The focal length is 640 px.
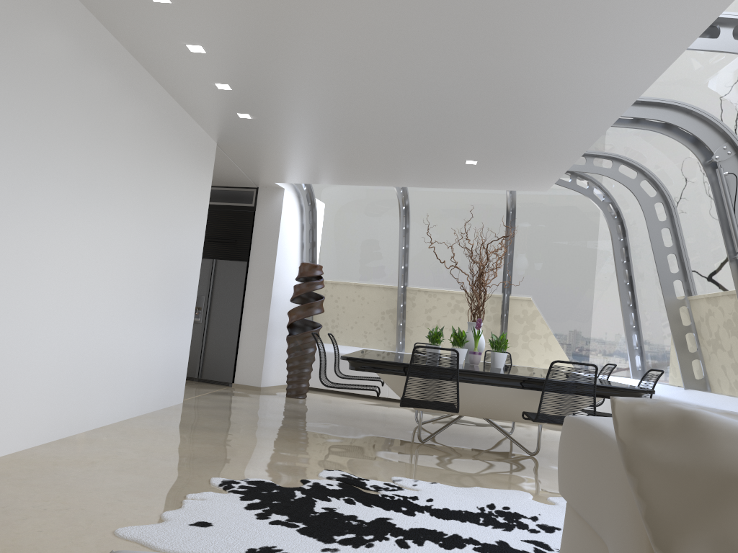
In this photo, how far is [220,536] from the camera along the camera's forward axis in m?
2.80

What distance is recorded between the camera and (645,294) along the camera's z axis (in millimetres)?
8365

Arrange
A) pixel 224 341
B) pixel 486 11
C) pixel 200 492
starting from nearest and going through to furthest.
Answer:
pixel 200 492 → pixel 486 11 → pixel 224 341

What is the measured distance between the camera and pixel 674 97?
548 centimetres

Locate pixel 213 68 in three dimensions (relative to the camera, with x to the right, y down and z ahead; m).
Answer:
(-1.23, -1.64, 5.04)

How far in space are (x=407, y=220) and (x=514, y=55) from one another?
5.36 m

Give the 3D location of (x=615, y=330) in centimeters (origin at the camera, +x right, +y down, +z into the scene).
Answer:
(344, 76, 894)

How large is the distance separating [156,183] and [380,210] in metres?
4.53

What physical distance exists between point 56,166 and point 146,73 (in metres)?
1.52

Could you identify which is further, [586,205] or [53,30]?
[586,205]

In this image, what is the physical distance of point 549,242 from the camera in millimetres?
9018

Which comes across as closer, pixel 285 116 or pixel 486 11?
pixel 486 11

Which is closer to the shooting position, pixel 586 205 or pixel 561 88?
pixel 561 88

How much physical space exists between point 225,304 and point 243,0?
5884 mm

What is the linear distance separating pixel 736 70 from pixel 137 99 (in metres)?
4.63

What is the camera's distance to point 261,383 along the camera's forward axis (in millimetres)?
8954

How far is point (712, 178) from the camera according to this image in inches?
221

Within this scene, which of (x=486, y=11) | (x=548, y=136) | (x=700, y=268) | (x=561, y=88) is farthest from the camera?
(x=700, y=268)

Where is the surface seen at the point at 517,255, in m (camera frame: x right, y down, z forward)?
(2.14, -0.31, 9.18)

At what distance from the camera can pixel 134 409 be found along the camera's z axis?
224 inches

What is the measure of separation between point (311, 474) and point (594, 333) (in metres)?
6.02

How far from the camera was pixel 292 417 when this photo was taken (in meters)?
6.74

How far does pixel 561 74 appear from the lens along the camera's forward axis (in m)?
4.47
